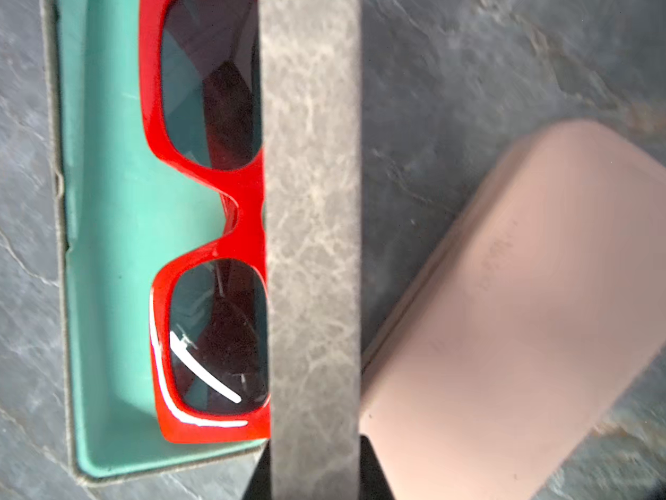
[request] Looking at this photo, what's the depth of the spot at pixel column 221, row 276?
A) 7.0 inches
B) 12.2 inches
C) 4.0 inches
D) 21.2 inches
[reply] C)
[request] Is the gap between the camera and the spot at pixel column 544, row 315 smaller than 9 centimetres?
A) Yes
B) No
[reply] B)
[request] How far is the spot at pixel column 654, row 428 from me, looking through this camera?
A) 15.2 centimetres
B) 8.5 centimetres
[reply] A)
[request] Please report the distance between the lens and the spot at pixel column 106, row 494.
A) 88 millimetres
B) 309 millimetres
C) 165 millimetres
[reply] C)
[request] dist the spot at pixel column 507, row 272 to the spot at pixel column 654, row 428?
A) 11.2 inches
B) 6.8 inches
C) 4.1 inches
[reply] C)
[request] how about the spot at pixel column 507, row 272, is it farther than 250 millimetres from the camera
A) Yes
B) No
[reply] B)
